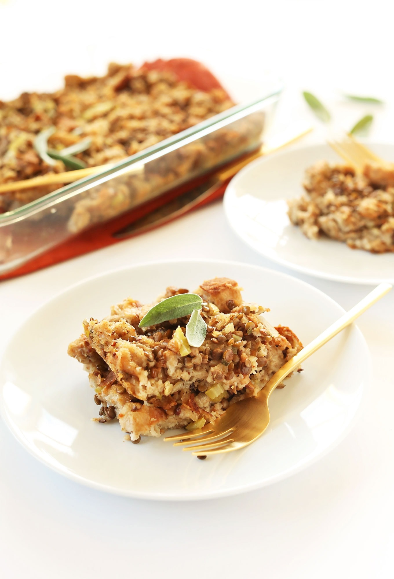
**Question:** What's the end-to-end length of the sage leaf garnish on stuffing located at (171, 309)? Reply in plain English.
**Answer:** close to 0.037 m

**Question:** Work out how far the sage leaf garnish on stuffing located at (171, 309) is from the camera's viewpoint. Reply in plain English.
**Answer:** Looks like 0.475 m.

